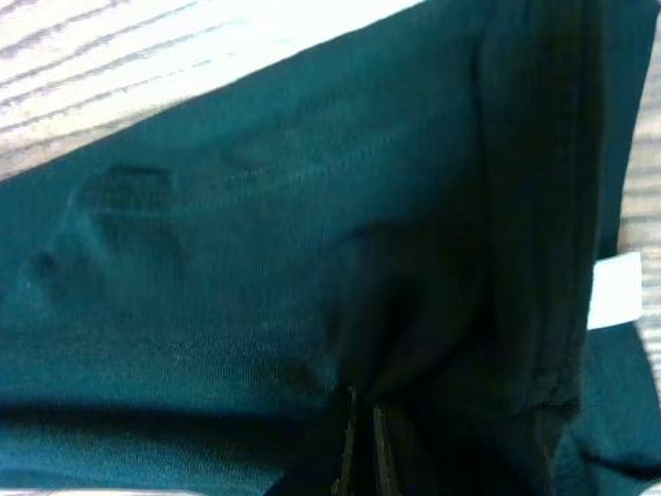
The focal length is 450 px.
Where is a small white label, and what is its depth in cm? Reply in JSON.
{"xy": [617, 291], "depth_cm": 15.9}
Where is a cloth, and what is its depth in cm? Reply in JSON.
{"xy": [338, 229], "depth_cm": 16.8}
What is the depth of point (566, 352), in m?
0.161
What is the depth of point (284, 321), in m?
0.186
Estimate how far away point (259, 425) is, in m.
0.207
